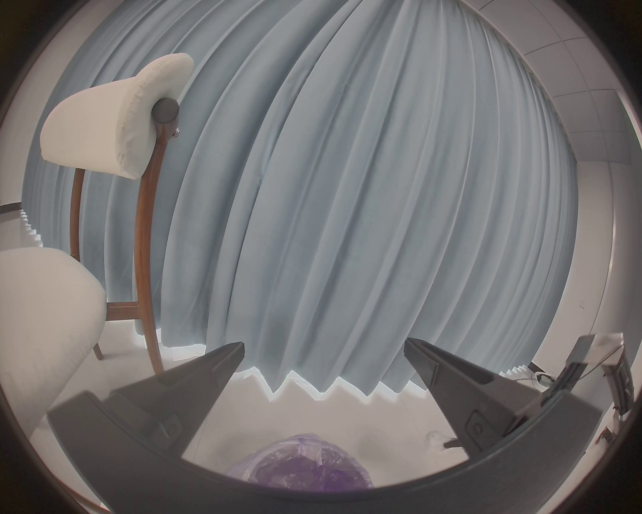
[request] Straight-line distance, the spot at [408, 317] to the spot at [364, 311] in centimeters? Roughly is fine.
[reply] 18
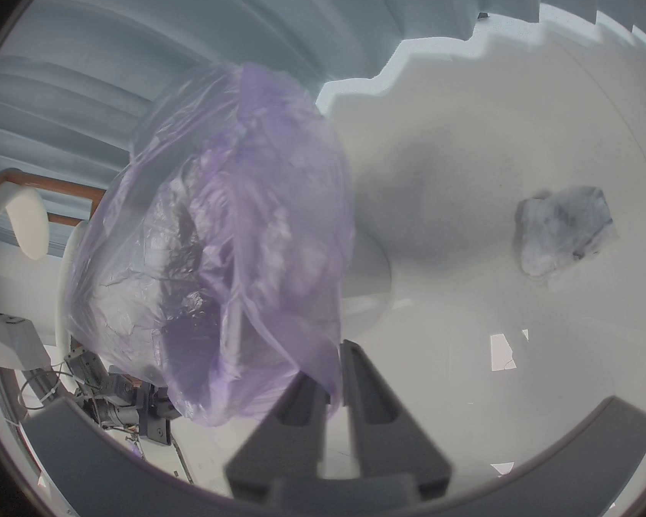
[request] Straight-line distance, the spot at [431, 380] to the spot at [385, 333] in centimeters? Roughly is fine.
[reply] 9
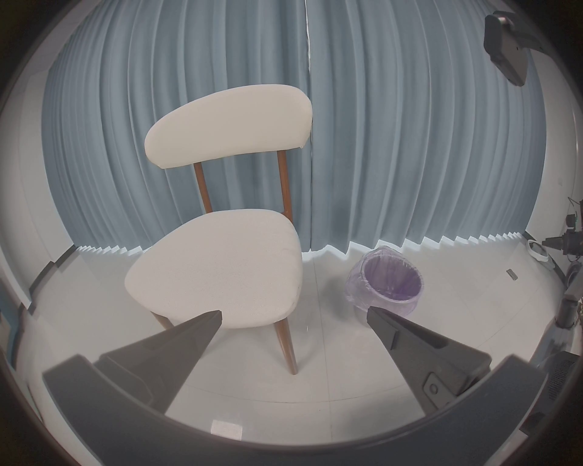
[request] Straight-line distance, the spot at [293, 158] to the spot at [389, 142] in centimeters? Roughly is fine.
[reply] 46
